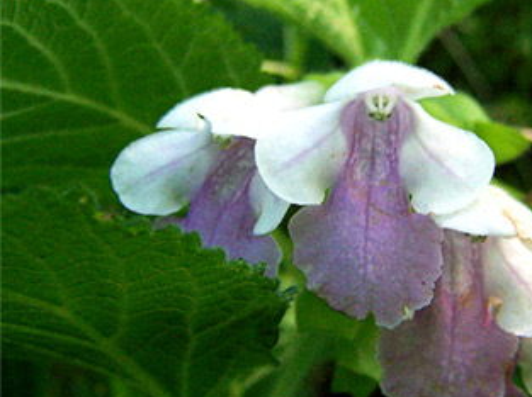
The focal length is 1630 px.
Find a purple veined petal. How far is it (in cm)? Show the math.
Pixel: (369, 229)
Edge pixels: (361, 99), (378, 323)
Size in pixels = √((378 − 361)² + (323 − 99)²) = 225 px
True size ≈ 3.2 cm
Distance = focal length × true size / size in pixels = 1630 × 3.2 / 225 = 23.2 cm
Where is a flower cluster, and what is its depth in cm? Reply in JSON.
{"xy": [384, 241], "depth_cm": 23.1}
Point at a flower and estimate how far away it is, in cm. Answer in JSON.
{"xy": [488, 336], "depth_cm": 24.1}
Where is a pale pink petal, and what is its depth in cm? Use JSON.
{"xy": [449, 348], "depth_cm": 24.0}
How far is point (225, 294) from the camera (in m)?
0.24
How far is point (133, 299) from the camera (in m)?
0.24
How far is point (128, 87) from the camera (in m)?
0.27
